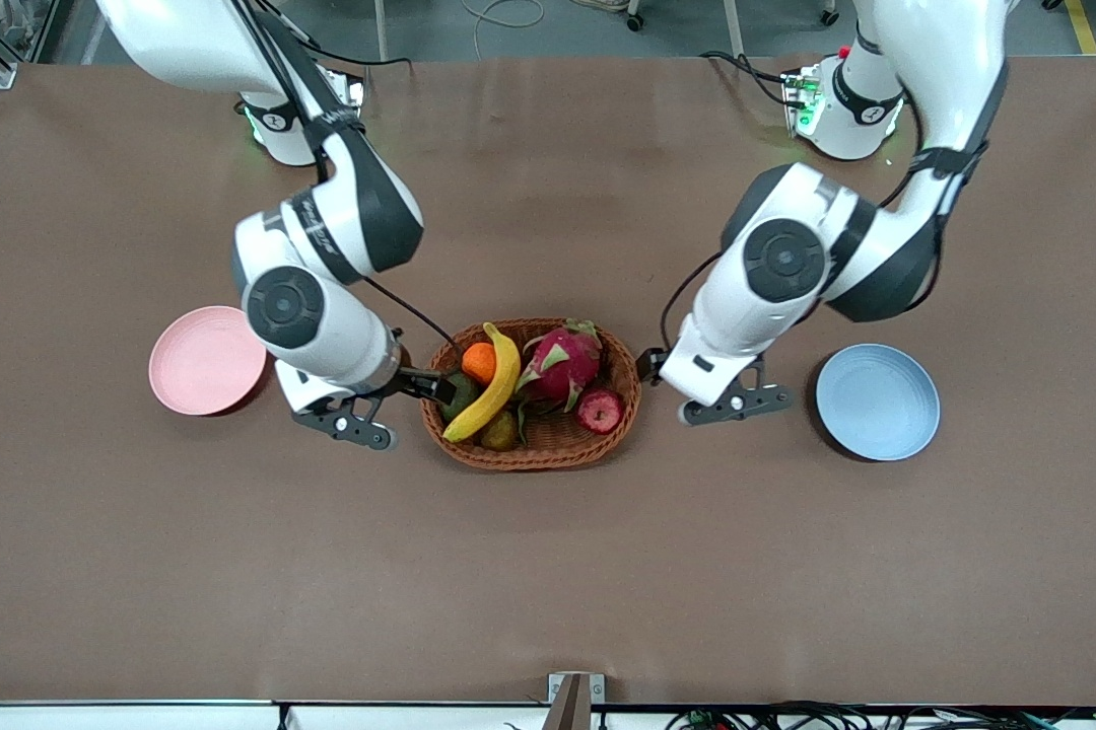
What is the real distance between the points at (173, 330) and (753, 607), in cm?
106.6
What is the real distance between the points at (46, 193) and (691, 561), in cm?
136.7
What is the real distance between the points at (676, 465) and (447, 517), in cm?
37.4
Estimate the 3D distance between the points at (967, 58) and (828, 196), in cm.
15.5
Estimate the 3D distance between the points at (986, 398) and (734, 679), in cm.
62.2
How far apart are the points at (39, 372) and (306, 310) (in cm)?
91.7
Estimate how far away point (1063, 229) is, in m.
1.22
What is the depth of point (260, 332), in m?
0.56
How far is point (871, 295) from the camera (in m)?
0.59
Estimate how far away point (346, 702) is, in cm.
96.5
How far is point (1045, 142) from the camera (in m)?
1.29
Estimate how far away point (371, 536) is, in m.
1.04
